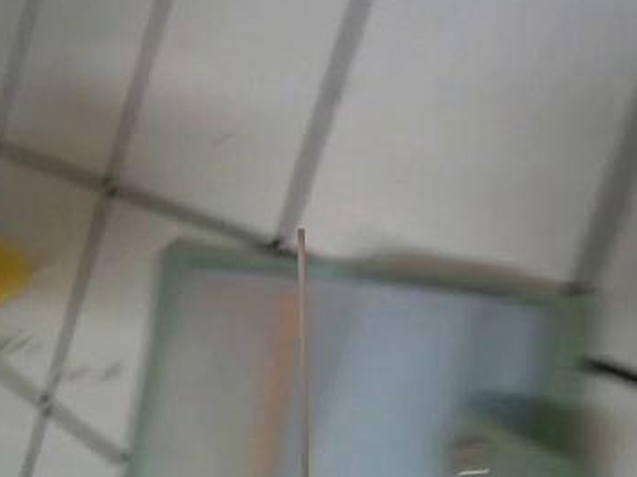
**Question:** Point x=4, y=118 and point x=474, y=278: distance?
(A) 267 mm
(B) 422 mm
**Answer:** (A) 267 mm

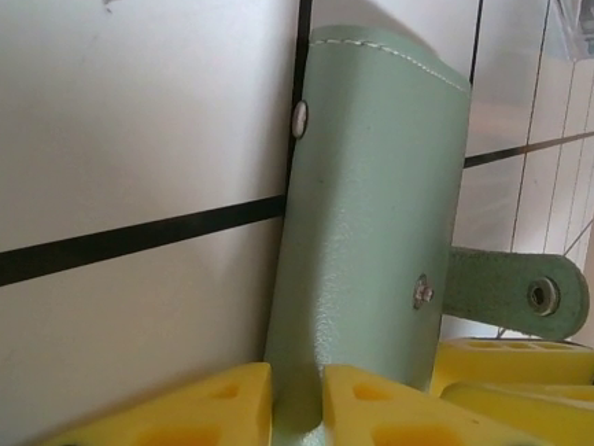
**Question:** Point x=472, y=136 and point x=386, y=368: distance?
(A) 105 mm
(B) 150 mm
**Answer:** (A) 105 mm

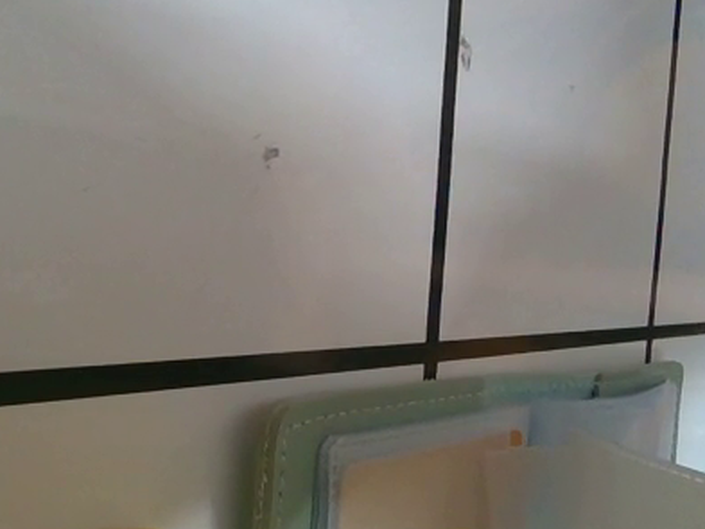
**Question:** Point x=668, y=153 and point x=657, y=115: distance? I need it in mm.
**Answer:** 13 mm

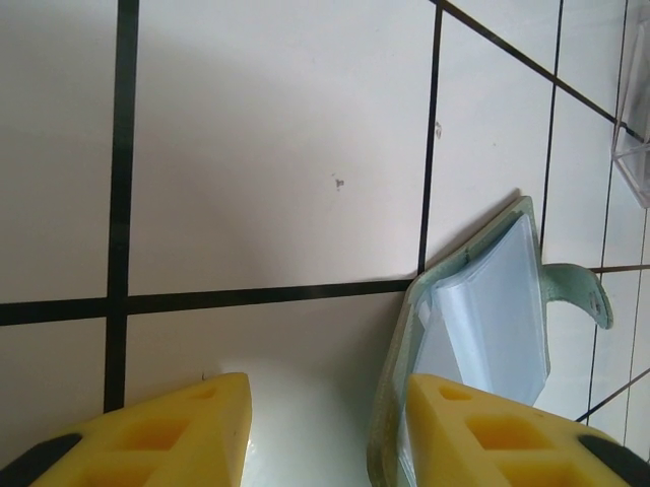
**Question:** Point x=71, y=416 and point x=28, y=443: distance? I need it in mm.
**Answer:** 7 mm

